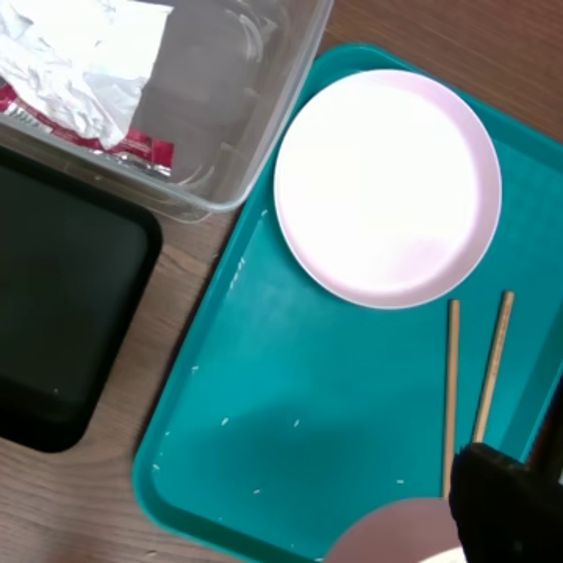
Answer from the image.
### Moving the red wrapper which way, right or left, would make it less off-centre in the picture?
right

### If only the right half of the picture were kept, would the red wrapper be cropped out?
yes

